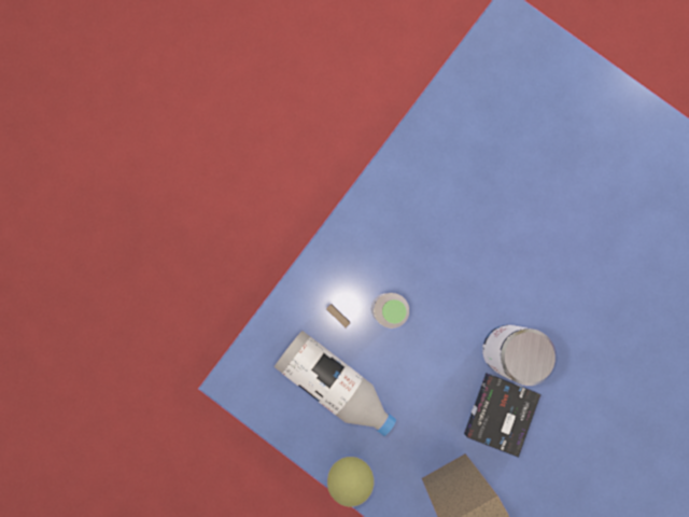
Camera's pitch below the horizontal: 86°
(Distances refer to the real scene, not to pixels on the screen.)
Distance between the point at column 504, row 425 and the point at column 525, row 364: 129 mm
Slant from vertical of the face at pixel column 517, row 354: 90°
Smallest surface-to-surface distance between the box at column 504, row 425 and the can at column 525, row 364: 6 mm
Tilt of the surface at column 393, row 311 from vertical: 90°
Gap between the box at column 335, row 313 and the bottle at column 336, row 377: 42 mm
